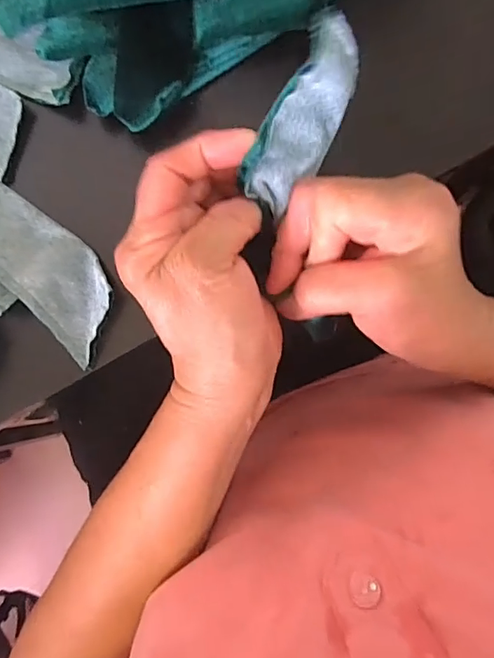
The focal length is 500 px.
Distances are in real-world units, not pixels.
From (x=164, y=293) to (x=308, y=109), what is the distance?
112mm

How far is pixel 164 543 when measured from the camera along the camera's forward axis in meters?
0.27

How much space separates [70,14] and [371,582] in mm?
353

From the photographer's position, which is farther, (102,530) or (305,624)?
(102,530)

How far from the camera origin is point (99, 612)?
26.0 centimetres

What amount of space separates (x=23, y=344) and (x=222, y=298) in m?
0.19

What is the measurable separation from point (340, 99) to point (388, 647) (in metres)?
0.23

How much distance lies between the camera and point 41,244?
11.98 inches

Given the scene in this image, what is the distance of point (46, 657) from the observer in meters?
0.27

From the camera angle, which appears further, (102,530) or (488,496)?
(102,530)

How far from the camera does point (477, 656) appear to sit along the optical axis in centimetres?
17.4

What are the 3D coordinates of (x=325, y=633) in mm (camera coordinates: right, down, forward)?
(31, 120, 200)

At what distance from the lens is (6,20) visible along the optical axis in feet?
1.01

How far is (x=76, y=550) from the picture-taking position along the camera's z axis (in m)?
0.28

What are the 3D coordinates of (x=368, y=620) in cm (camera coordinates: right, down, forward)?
(4.7, 11.4, 19.9)

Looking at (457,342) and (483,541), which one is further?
(457,342)

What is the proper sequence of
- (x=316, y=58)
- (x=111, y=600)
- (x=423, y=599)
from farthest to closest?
(x=111, y=600), (x=316, y=58), (x=423, y=599)

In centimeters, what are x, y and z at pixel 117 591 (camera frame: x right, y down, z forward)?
(-6.9, 13.9, 26.2)

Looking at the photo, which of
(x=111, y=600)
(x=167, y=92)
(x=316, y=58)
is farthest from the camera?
(x=167, y=92)

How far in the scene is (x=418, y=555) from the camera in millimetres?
210

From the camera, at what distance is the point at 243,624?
0.21 metres

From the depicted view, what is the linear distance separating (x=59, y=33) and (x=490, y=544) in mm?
357

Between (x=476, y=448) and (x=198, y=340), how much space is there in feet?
0.45
